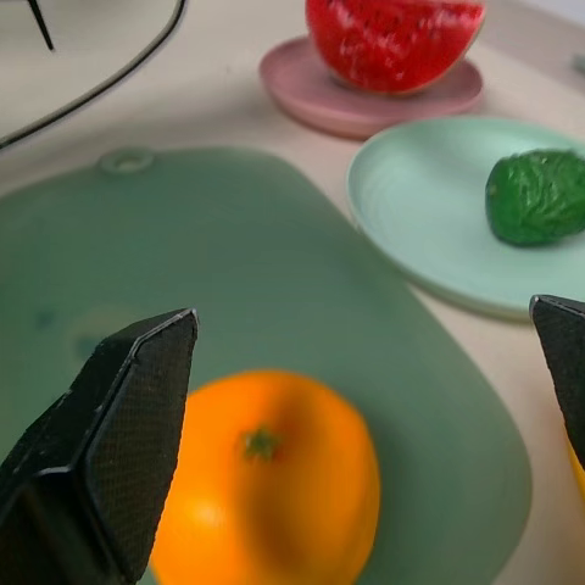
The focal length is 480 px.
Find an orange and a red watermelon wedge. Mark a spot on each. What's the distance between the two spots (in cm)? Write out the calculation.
Orange: pixel (271, 505), depth ≈ 12.2 cm
Red watermelon wedge: pixel (382, 45), depth ≈ 38.2 cm
Gap in the image plane ≈ 26.0 cm
Depth gap = 38.2 - 12.2 = 26.0 cm
Total distance = √(gap in the image plane² + depth gap²) = √(26.0² + 26.0²) = 36.8 cm
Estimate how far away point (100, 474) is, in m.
0.059
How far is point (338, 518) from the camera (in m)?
0.126
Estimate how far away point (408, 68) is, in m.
0.394
